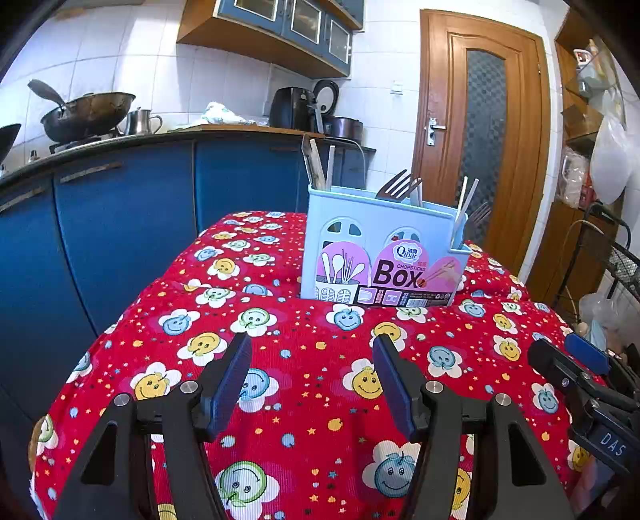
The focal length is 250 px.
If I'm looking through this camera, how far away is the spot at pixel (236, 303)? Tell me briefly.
Seen from the camera, the spot at pixel (236, 303) lies at a depth of 0.237 meters.

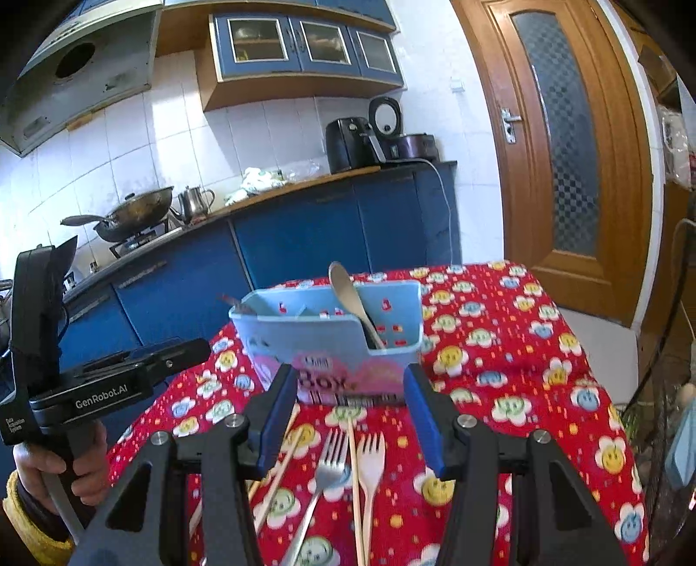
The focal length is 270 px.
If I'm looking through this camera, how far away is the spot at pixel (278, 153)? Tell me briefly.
Seen from the camera, the spot at pixel (278, 153) lies at a depth of 1.173 meters.

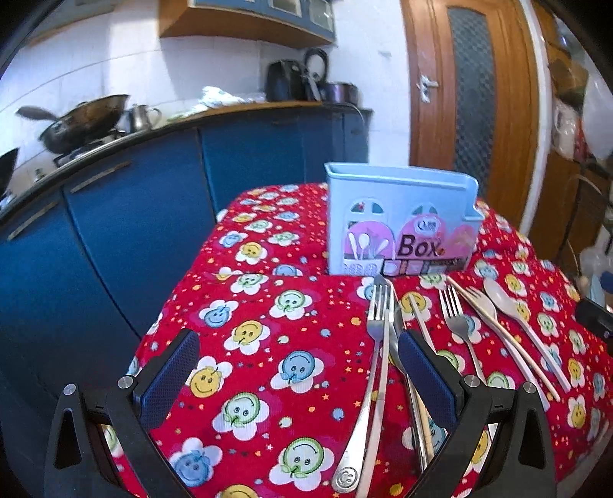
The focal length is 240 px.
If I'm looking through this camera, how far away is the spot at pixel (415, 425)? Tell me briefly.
Seen from the camera, the spot at pixel (415, 425) lies at a depth of 0.119 meters.

